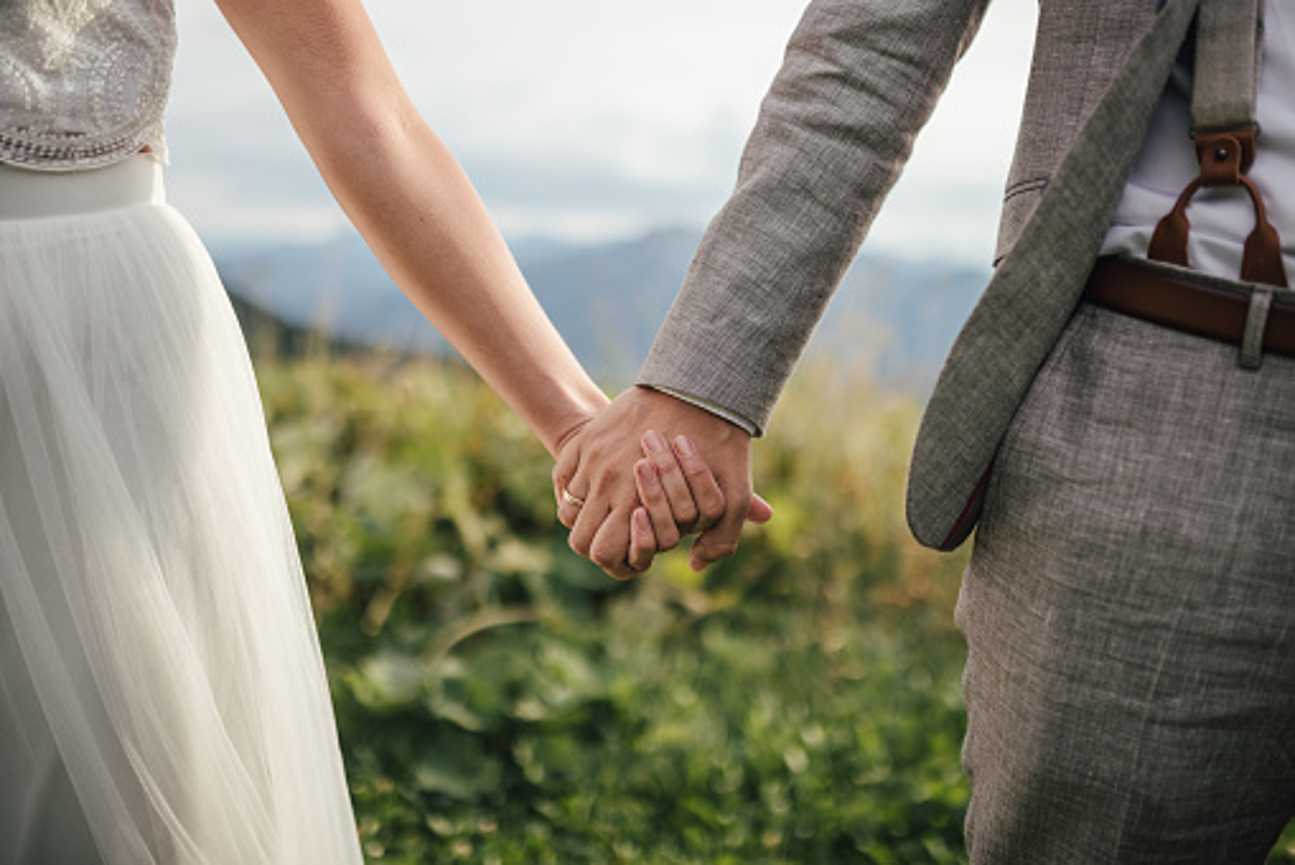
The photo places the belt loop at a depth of 1.49 metres.
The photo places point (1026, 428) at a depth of 1.59 metres.
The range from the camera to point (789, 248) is 1.76 metres.
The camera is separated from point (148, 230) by 1.60 metres.
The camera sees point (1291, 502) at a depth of 1.50 metres.
